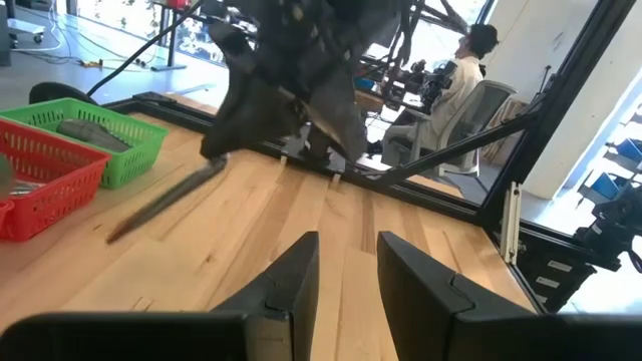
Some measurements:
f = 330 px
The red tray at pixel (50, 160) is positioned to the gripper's left.
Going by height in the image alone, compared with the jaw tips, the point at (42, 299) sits lower.
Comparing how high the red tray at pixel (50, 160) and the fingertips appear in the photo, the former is higher.
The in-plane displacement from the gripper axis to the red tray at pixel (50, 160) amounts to 0.317 metres to the left and 0.044 metres down.
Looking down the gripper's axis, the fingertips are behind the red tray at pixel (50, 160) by 0.250 metres.
